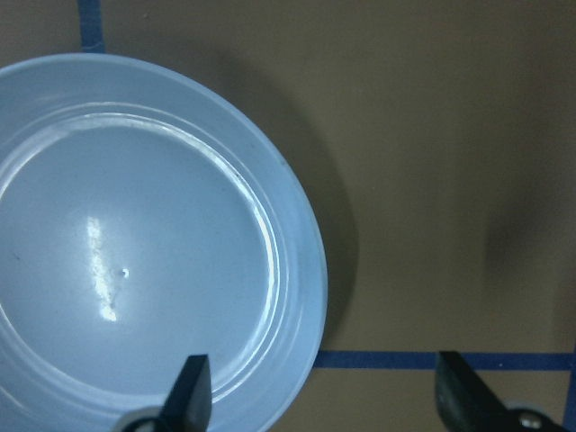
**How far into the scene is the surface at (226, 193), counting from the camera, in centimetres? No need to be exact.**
18

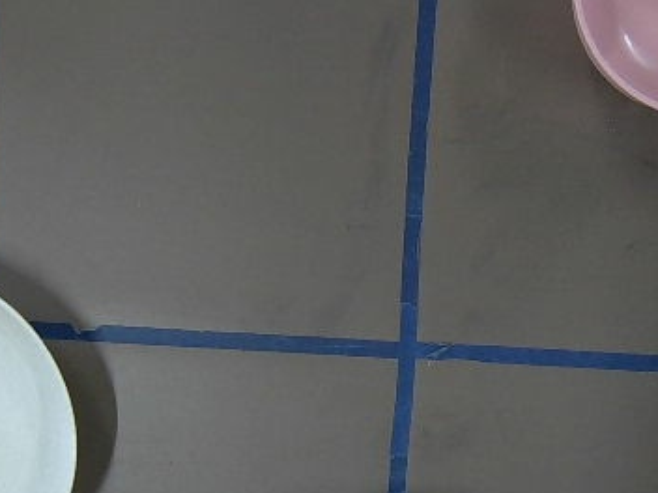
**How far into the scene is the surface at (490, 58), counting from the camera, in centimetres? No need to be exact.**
49

